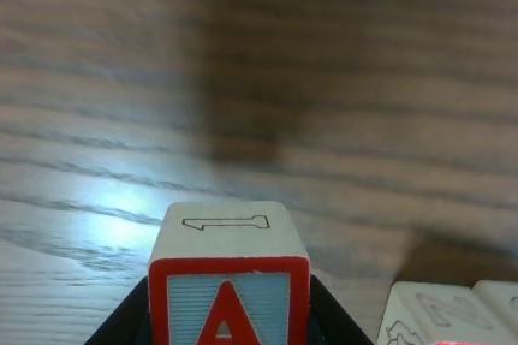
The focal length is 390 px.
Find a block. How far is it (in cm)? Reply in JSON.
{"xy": [230, 259], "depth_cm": 7.1}
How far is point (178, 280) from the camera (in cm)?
7.1
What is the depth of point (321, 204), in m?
0.13
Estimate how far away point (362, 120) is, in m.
0.12
